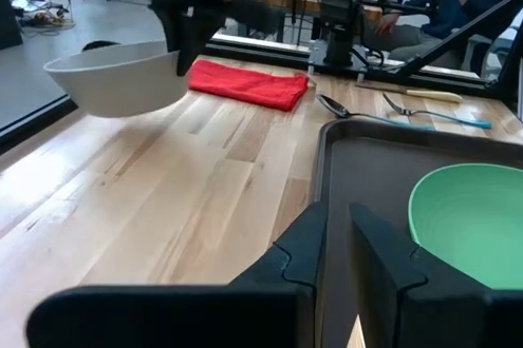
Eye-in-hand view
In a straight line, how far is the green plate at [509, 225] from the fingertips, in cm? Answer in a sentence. From the end effector fingertips to the green plate at [509, 225] it is 34.7 centimeters.
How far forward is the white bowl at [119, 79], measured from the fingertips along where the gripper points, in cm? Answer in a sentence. The remaining forward travel before the fingers are even with the white bowl at [119, 79] is 27.5 centimeters.
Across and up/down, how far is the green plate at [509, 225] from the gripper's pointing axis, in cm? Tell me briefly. You'd move 21.3 centimeters right and 14.1 centimeters down.
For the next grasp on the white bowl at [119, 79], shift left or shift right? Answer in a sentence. The side of the gripper that the white bowl at [119, 79] is on is the left.
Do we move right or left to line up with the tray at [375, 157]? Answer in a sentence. Relative to my fingers, the tray at [375, 157] is on my right.
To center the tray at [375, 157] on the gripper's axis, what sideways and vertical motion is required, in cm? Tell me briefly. Shift 8.2 centimeters right and 10.4 centimeters down.
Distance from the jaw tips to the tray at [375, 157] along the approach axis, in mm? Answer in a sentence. Ignoring sideways offset, the tray at [375, 157] is ahead of the fingertips along the tool axis by 357 millimeters.
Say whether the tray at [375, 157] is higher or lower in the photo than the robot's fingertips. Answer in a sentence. The tray at [375, 157] is higher in the photo.
